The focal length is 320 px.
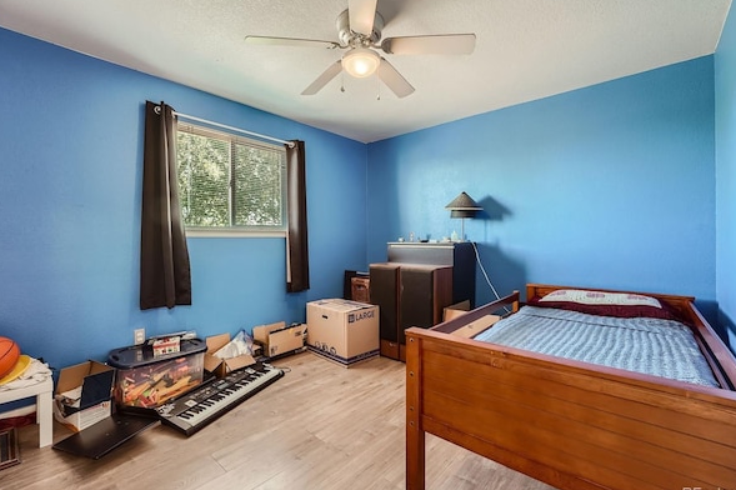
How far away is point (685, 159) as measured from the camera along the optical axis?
97.8 inches

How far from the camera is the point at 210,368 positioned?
2.76 metres

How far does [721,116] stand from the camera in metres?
2.16

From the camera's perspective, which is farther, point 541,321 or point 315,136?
point 315,136

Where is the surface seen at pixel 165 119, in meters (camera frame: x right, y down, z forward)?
(-1.66, -1.03, 2.58)

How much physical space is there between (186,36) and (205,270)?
6.06ft

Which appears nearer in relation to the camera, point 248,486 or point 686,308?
point 248,486

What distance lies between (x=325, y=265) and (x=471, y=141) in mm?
2227

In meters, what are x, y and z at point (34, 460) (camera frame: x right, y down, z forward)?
(-1.81, 1.16, 1.75)

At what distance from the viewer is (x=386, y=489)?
1.59m

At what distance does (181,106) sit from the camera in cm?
276

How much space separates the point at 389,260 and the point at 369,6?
2.65m

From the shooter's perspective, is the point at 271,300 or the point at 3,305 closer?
the point at 3,305

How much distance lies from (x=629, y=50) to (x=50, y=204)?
13.7ft

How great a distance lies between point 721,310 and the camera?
2.26m

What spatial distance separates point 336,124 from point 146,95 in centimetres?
188

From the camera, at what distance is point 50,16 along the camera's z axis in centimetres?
187

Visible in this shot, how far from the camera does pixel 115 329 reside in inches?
96.1

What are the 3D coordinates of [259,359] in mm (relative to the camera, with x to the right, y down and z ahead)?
(-1049, 1089, 3108)

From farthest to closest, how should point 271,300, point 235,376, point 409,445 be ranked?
point 271,300, point 235,376, point 409,445

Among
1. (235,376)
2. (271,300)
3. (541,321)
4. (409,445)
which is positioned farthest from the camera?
(271,300)

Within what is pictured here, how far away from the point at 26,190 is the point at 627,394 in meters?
3.32

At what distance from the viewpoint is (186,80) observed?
2684 millimetres
